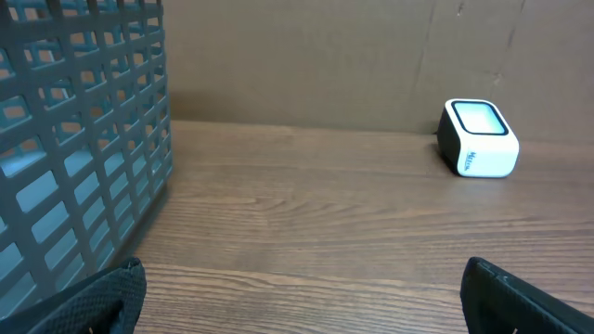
jaw alignment to the basket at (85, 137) = 0.14 m left and 0.00 m up
fingertips to the basket along approach axis = 0.12 m
